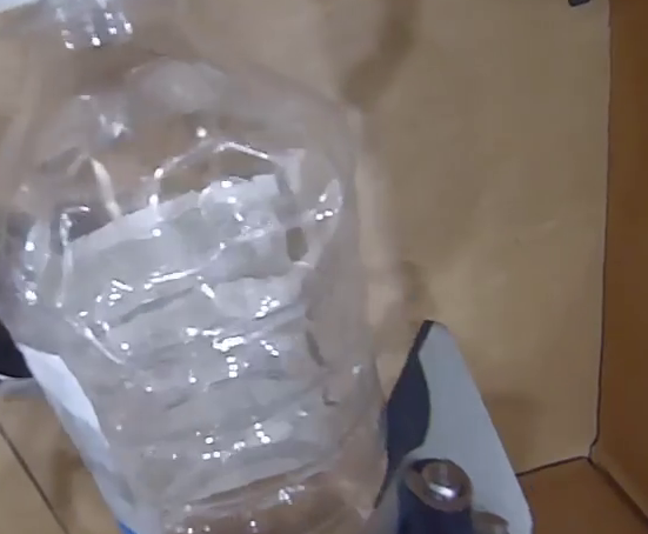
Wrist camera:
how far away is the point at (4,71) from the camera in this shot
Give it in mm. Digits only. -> 111
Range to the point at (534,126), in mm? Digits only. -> 154
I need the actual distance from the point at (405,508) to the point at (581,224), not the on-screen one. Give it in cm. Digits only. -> 10.7
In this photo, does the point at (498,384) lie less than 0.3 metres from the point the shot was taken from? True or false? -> true
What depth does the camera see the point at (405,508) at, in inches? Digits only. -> 3.4
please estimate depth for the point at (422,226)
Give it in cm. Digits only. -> 15.7
